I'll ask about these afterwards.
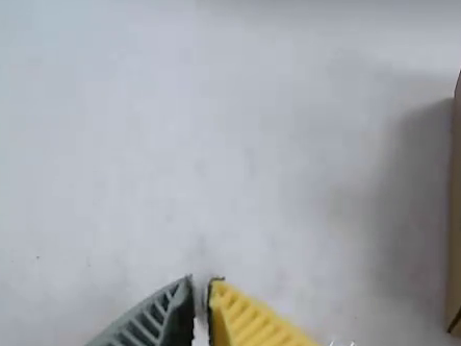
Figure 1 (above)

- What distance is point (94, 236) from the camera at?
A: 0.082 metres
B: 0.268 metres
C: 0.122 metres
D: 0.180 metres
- B: 0.268 metres
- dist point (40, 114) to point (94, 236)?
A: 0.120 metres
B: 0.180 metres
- A: 0.120 metres
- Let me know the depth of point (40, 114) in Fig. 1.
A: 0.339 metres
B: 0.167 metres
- A: 0.339 metres
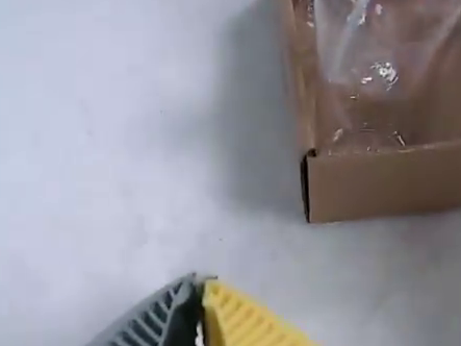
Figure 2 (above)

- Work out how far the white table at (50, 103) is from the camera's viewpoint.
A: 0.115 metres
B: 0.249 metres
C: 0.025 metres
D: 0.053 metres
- B: 0.249 metres
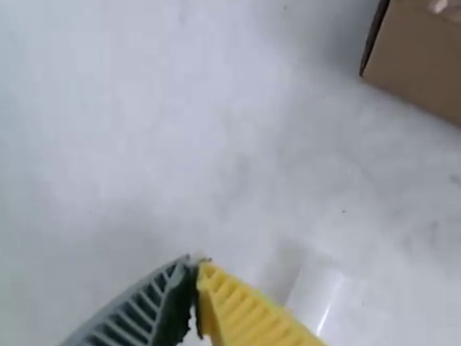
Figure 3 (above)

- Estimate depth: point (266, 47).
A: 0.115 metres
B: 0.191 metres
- B: 0.191 metres
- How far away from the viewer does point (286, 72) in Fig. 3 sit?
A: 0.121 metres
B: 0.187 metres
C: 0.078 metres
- B: 0.187 metres
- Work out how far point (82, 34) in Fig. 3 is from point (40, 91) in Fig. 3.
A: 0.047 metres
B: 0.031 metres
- B: 0.031 metres
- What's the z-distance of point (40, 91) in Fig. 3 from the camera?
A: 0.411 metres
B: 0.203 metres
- B: 0.203 metres
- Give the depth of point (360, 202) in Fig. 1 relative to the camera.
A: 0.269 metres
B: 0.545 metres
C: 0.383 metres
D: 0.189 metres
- A: 0.269 metres
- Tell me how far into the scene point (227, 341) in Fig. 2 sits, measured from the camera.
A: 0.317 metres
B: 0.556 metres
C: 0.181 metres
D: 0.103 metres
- D: 0.103 metres
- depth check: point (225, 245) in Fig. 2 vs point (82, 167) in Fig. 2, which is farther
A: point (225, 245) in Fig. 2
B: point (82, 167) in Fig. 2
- B: point (82, 167) in Fig. 2
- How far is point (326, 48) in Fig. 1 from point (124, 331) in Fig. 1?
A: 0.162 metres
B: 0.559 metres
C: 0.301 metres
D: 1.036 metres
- C: 0.301 metres
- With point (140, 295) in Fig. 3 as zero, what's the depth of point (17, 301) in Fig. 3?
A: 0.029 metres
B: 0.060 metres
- B: 0.060 metres
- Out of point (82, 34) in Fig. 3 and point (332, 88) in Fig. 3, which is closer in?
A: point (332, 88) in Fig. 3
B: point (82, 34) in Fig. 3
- A: point (332, 88) in Fig. 3
